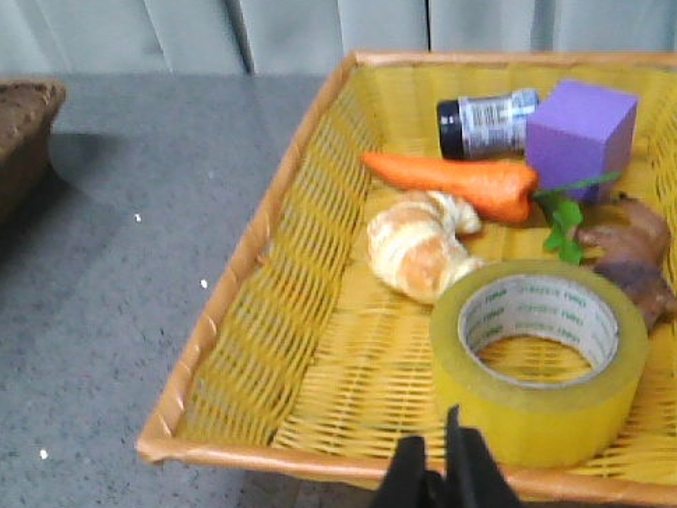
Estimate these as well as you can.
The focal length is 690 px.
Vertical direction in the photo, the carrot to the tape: down.
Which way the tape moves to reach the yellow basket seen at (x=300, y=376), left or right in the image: left.
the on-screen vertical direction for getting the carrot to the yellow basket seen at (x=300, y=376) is down
